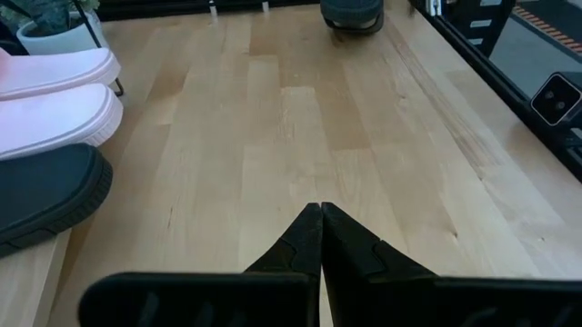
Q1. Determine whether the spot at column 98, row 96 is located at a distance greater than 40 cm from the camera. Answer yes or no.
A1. No

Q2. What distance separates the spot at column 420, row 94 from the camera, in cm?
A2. 38.8 cm from the camera.

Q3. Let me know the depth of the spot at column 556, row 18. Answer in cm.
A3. The spot at column 556, row 18 sits about 256.2 cm away.

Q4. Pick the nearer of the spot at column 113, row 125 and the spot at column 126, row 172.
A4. the spot at column 113, row 125

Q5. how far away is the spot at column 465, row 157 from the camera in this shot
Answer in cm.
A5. It's 31.0 cm away.

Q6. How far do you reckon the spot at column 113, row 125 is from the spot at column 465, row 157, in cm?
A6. About 35.4 cm, straight-line.

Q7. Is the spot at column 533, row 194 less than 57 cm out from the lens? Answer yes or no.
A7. Yes

